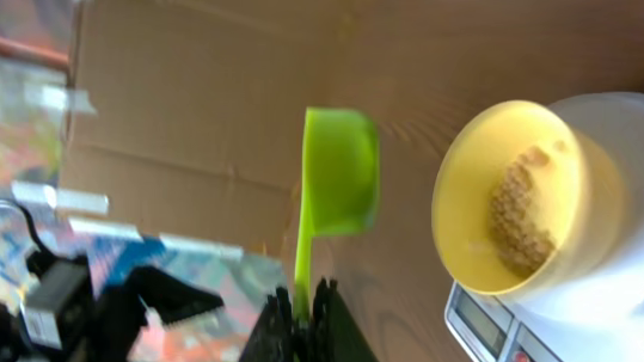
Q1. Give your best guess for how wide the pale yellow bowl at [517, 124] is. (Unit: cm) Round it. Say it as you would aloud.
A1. twelve centimetres

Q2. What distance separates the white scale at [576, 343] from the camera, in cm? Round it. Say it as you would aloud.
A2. twenty-three centimetres

